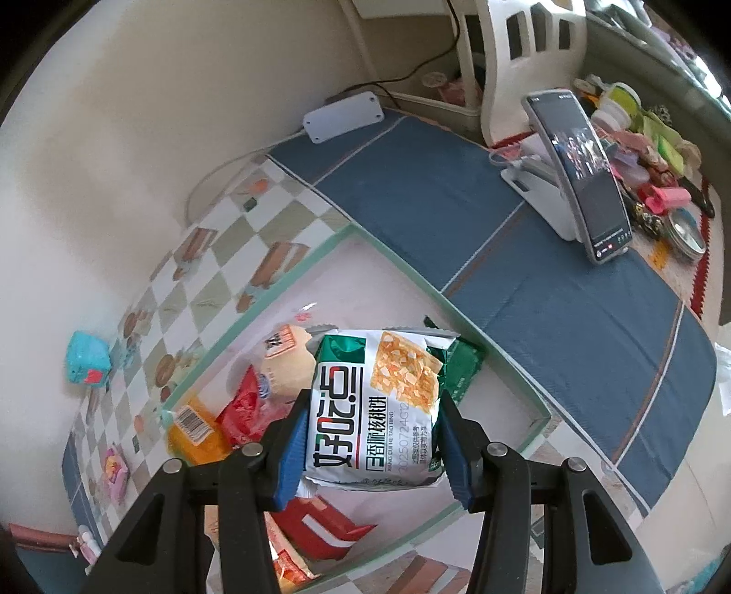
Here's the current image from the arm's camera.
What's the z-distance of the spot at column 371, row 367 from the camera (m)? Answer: 0.106 metres
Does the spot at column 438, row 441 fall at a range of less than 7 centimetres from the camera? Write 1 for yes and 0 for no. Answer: 0
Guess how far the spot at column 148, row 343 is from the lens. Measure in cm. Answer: 32.4 centimetres
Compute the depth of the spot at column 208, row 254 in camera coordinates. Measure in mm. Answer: 341 millimetres
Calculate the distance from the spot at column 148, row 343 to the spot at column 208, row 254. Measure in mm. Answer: 166 millimetres
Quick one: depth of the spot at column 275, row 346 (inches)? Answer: 7.7 inches
